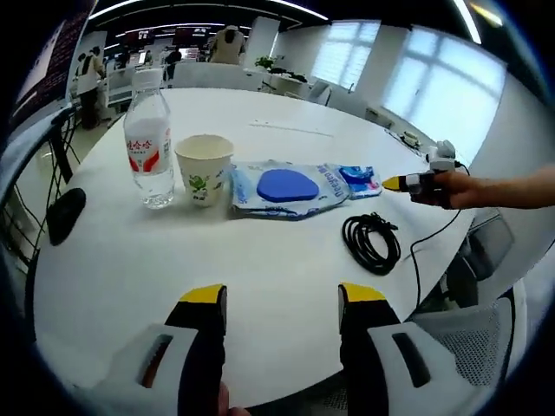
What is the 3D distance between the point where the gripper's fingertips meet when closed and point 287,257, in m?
0.09

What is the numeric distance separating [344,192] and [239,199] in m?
0.19

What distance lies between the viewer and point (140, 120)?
0.406 ft

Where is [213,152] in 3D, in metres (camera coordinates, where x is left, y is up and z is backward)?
(0.089, 0.069, -0.218)

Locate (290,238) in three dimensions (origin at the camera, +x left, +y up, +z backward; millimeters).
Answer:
(-9, -42, -237)

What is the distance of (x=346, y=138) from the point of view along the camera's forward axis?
656mm

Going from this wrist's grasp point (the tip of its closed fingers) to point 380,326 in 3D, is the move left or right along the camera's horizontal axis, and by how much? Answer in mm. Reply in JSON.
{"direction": "right", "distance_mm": 47}

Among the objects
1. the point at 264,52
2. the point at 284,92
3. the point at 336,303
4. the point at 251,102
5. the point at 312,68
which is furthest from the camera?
the point at 264,52

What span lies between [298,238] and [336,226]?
7.4 centimetres

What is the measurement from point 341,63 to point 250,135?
3.80 metres

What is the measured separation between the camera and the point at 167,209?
0.696 ft

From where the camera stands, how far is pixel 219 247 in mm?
199

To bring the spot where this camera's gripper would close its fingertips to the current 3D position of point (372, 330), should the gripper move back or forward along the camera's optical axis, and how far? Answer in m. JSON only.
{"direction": "back", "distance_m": 0.065}

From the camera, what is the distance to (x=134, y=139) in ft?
0.43

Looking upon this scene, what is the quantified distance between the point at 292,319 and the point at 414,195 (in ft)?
1.16

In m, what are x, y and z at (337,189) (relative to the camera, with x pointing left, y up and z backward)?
(-0.100, 0.031, -0.322)

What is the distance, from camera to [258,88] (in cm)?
272.1

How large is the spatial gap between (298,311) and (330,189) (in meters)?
0.22

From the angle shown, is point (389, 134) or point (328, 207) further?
point (389, 134)

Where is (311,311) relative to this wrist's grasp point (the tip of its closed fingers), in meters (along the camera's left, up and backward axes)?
(-0.033, -0.062, -0.047)

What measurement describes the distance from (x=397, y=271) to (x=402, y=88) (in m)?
2.91

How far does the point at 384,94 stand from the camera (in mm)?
2153

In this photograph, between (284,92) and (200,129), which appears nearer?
(200,129)

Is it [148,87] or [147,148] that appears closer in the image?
[148,87]

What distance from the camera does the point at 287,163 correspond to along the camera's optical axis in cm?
34.6

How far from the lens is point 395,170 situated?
58.3 centimetres

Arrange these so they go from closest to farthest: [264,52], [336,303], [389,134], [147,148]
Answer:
[147,148] < [336,303] < [389,134] < [264,52]
